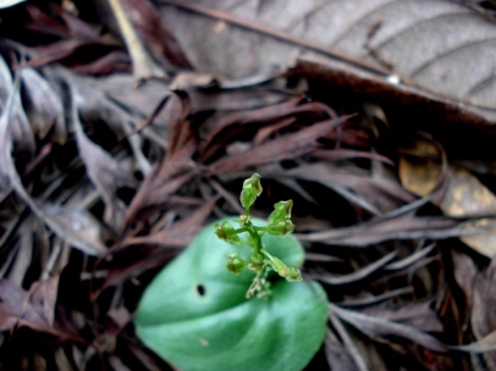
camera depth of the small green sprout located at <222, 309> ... 193 mm
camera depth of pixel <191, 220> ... 208 mm
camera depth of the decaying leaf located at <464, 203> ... 203 mm
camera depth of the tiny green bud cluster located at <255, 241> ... 165 mm
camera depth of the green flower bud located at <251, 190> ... 154 mm
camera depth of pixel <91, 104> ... 224 mm
